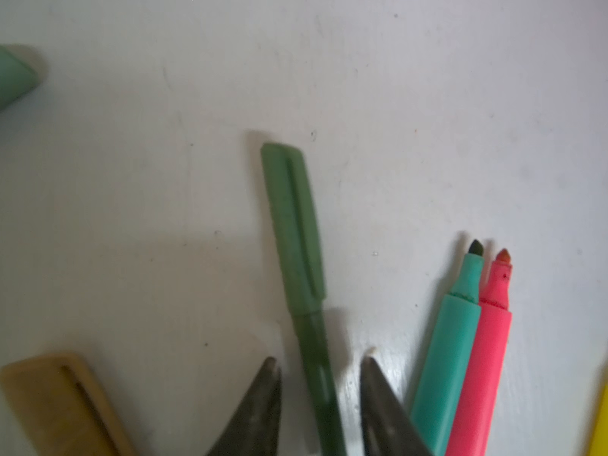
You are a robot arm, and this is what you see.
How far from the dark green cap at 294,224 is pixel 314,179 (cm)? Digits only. 2.1
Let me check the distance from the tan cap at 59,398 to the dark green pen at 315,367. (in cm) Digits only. 7.9
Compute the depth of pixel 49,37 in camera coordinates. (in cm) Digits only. 9.1
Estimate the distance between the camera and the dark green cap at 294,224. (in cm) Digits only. 9.6
